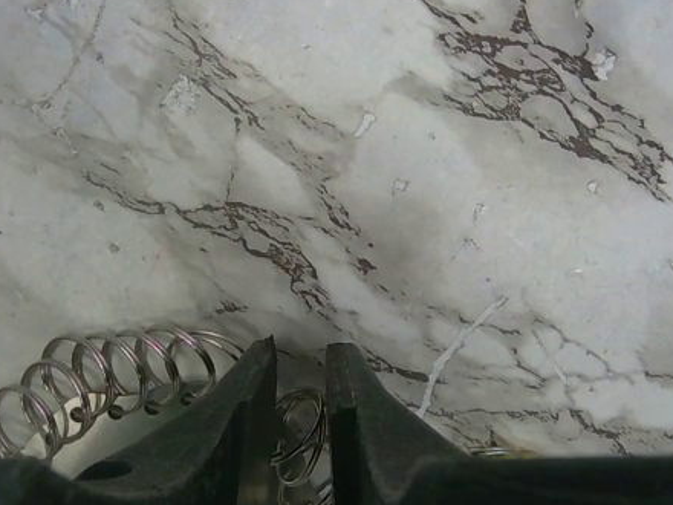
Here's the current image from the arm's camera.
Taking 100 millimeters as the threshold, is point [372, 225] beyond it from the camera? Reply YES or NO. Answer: YES
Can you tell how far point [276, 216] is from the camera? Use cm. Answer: about 15.0 centimeters
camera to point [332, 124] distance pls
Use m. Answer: about 0.148 meters
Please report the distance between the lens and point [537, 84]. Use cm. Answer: about 14.8 centimeters
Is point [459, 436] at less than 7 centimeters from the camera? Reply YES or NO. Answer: NO
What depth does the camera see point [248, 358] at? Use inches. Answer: about 4.9 inches
